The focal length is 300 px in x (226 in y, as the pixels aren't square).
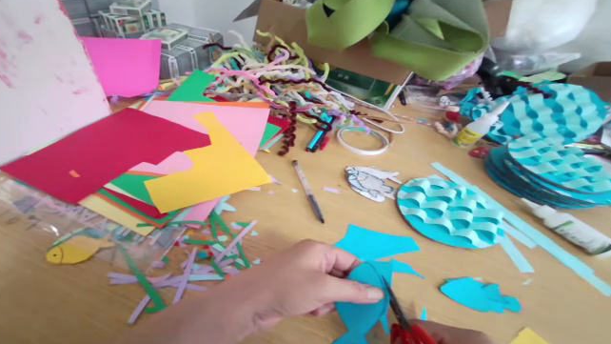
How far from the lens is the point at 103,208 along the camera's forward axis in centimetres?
31.5

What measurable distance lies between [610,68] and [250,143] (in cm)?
84.9

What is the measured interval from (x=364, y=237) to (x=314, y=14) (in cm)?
41.5

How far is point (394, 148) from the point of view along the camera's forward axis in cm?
52.7

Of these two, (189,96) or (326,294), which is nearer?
(326,294)

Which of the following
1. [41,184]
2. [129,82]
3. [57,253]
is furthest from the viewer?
[129,82]

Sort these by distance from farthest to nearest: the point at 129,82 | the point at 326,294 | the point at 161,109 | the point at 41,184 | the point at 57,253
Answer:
the point at 129,82 > the point at 161,109 > the point at 41,184 > the point at 57,253 > the point at 326,294

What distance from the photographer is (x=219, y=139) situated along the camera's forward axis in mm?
433

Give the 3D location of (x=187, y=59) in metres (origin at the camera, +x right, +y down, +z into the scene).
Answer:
(-0.231, -0.289, 0.550)

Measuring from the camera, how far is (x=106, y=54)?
0.56 meters

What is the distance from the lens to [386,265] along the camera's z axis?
0.25 m

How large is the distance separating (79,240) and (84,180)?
9.9 cm

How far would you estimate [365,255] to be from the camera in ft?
1.15

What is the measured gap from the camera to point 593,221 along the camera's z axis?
0.51 metres

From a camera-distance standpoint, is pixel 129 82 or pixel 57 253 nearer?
pixel 57 253

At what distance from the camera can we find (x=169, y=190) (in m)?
0.34

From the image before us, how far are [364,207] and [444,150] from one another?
25.0 centimetres

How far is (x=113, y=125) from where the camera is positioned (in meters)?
0.41

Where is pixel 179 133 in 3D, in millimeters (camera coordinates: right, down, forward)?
(-190, -77, 427)

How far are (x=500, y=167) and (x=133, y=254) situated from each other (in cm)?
54.7

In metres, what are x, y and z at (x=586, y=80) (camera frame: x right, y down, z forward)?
(0.632, -0.276, 0.762)

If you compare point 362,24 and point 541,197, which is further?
point 541,197

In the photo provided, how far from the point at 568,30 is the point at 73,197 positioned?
1027 mm
